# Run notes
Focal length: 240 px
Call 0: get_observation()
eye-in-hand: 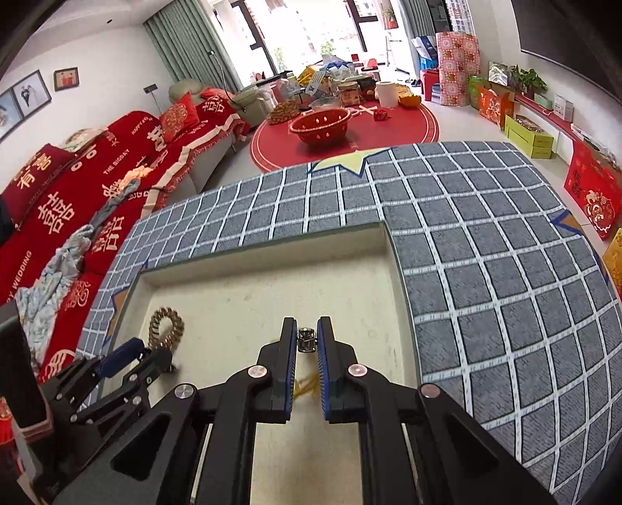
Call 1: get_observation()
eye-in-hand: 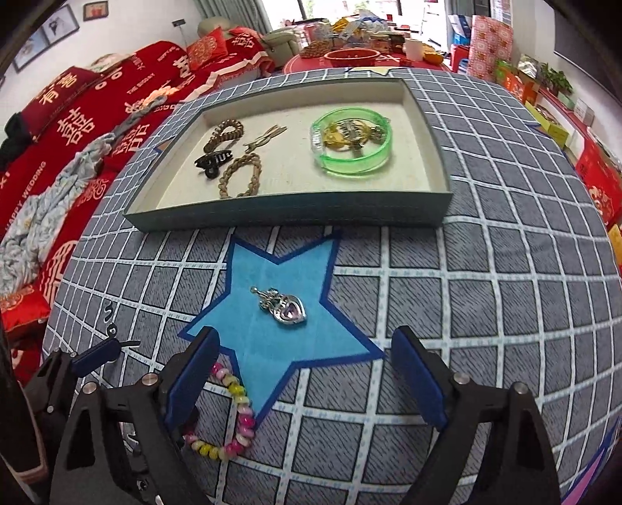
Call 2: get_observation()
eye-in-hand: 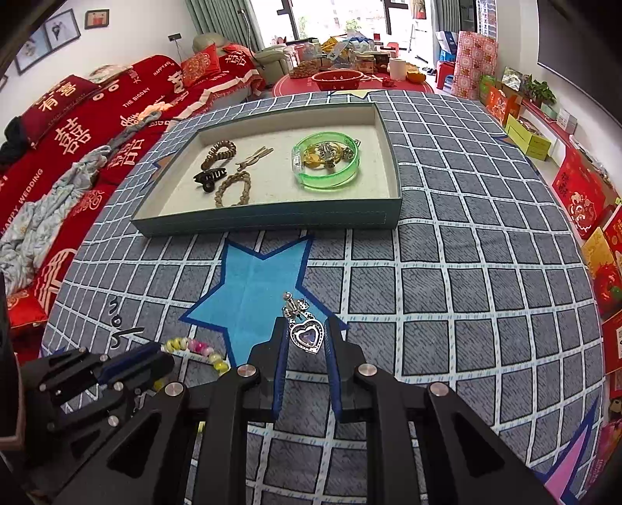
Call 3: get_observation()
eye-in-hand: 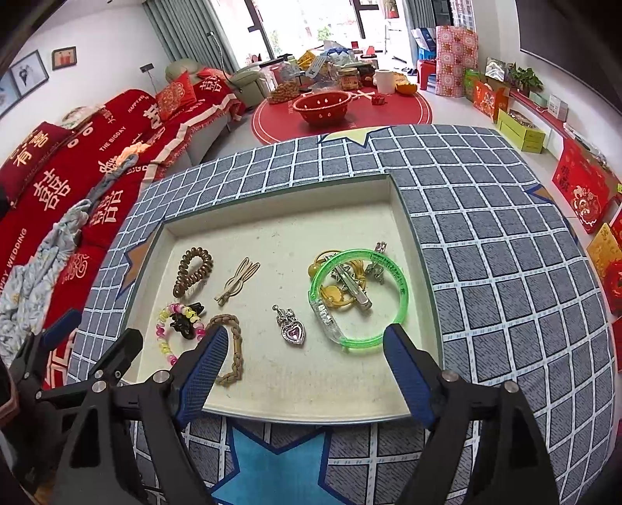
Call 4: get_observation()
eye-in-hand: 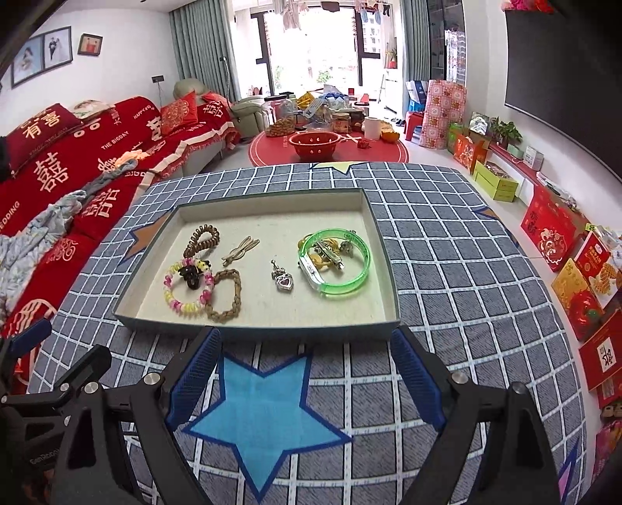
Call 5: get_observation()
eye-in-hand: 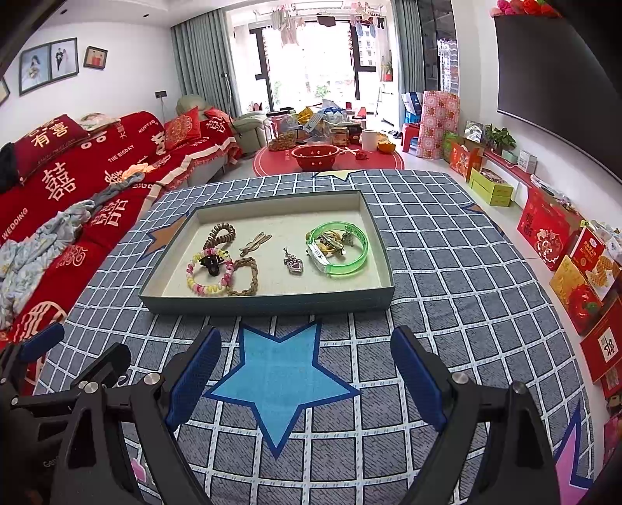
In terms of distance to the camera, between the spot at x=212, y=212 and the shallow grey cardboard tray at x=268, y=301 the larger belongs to the spot at x=212, y=212.
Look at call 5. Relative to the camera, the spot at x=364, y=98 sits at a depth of 375.1 centimeters.
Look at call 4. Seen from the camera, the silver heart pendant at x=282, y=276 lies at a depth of 25.1 centimeters.
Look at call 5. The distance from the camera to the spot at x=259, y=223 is 37.9 centimeters.
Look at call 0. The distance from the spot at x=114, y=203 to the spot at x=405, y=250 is 139.9 centimeters.
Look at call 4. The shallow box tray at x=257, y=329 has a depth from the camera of 18.1 centimeters.
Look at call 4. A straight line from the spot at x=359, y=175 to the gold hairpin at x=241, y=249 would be 26.7 centimeters long.
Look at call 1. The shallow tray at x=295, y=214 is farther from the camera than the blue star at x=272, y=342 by 2.1 centimeters.
